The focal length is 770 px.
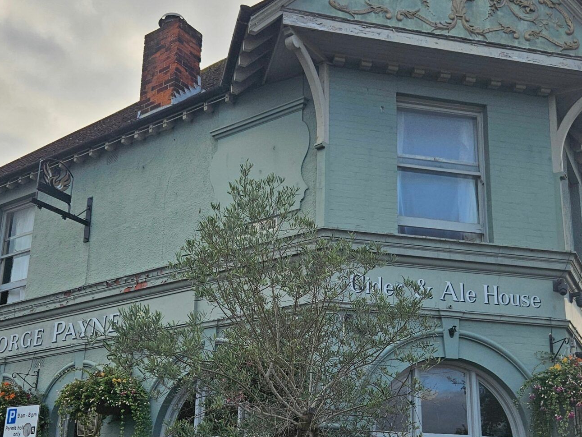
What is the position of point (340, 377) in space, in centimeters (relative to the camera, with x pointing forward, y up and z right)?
(667, -140, 44)

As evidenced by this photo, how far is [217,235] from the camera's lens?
23.7 ft

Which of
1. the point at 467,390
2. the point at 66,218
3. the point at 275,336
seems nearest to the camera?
the point at 275,336

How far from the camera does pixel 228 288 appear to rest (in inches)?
275

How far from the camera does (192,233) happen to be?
11364 millimetres

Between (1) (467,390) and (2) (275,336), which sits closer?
(2) (275,336)

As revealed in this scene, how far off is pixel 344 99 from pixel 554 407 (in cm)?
475

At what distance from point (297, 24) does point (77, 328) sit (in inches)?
226

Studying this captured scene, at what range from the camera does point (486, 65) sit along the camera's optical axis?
1055 centimetres

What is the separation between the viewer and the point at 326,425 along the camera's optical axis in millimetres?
7007

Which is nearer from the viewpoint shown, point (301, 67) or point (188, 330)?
point (188, 330)

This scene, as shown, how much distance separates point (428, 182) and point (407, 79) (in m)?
1.45

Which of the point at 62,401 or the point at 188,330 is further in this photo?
the point at 62,401

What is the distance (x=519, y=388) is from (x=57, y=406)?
640 cm

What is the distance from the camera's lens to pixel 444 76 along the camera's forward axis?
35.2 ft

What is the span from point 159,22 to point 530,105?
7.34 m

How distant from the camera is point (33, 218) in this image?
14.2m

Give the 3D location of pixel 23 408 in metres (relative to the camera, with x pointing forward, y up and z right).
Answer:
(6.14, -1.54, -2.17)

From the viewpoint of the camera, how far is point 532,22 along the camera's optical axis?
35.6 ft

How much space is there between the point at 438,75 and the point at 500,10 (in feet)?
4.07

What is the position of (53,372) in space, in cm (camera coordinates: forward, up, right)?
(1199, -243, -375)

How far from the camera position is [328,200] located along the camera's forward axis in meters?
9.84

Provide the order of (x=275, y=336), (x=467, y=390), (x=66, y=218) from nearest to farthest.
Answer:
1. (x=275, y=336)
2. (x=467, y=390)
3. (x=66, y=218)
